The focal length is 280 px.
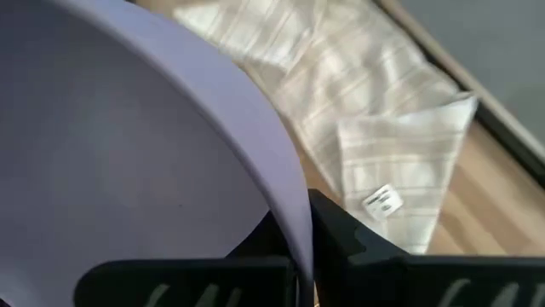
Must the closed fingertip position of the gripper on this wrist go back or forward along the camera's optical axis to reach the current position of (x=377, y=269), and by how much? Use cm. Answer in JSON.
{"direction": "back", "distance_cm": 6.4}

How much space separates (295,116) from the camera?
0.435 meters

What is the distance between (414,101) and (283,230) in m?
0.418

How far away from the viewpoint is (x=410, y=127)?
39.0 cm

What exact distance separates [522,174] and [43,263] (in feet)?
1.735

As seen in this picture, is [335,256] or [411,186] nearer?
[335,256]

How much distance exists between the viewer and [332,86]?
1.460ft

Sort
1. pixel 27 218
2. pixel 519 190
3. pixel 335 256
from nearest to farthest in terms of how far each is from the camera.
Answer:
pixel 335 256, pixel 27 218, pixel 519 190

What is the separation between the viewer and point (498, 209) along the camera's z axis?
1.255 ft

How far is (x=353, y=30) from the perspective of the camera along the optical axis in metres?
0.462

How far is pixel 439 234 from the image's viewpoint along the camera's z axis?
15.14 inches

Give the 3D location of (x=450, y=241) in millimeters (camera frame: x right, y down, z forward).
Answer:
(241, 122, 381)

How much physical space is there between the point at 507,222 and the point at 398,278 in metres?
0.460

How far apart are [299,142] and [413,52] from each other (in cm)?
22.2

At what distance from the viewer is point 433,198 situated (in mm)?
384

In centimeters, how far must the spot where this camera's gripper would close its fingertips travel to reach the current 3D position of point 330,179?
31.5

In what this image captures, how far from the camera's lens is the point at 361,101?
43.4 centimetres

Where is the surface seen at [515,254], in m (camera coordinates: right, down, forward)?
(0.320, 0.136, 0.369)

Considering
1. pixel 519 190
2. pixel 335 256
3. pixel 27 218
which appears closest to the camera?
pixel 335 256

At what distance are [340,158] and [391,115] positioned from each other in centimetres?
9.6

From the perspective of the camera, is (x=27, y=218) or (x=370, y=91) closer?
(x=27, y=218)

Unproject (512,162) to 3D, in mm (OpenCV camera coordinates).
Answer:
(335, 12, 392)

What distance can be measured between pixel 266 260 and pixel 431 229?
408 mm

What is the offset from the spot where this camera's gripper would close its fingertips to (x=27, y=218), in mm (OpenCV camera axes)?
(-136, 14, 28)

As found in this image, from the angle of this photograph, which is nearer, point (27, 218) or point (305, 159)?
point (27, 218)

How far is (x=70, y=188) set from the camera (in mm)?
138

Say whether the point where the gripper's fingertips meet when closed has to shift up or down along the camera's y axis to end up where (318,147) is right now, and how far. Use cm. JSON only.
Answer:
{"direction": "up", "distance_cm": 2.7}
